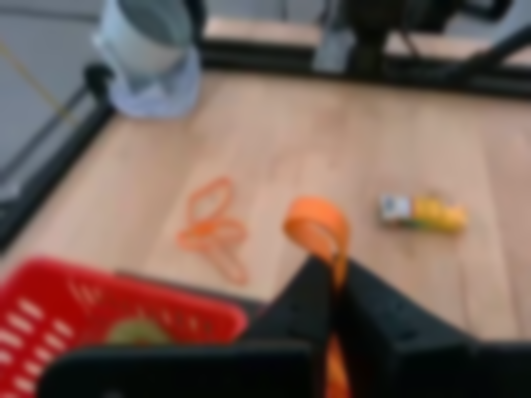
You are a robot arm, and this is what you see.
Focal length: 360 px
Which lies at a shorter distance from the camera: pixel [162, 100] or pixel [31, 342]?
Pixel [31, 342]
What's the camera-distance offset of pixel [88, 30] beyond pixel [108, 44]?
About 83.4 inches
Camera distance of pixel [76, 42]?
About 98.3 inches
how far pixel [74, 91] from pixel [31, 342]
About 90.2 inches
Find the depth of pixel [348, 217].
About 16.0 inches
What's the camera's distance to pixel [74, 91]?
About 84.2 inches
